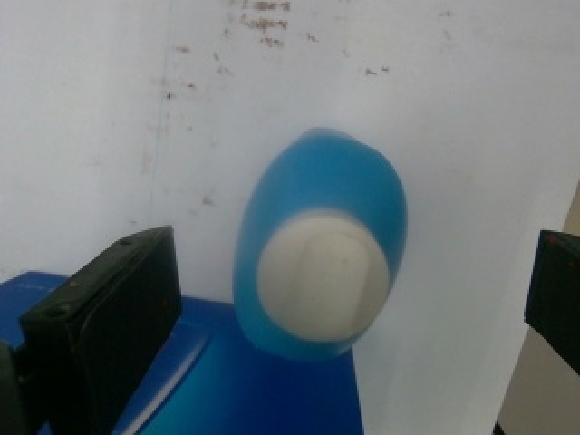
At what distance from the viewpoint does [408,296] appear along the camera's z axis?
29.7 centimetres

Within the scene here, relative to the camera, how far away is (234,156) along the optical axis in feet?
0.93

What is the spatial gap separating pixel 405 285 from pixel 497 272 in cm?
7.2

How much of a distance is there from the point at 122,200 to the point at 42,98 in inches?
3.35

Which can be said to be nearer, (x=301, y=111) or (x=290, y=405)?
(x=290, y=405)

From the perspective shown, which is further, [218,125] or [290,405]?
[218,125]

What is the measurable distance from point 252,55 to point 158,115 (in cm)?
7.7

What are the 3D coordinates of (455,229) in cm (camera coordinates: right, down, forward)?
(12.4, 0.9, 28.7)

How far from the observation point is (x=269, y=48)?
0.881 feet

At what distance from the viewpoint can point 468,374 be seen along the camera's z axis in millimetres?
307

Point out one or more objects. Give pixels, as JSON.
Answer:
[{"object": "white cap", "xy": [323, 274]}]

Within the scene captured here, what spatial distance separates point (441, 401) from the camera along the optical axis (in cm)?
31.3

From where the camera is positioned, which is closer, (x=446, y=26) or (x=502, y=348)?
(x=446, y=26)

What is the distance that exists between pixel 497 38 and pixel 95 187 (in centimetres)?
30.0

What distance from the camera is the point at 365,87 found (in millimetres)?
272

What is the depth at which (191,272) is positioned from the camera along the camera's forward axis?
296mm

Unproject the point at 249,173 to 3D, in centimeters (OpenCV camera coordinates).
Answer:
(-2.9, -3.2, 28.3)

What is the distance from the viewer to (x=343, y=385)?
0.22 meters
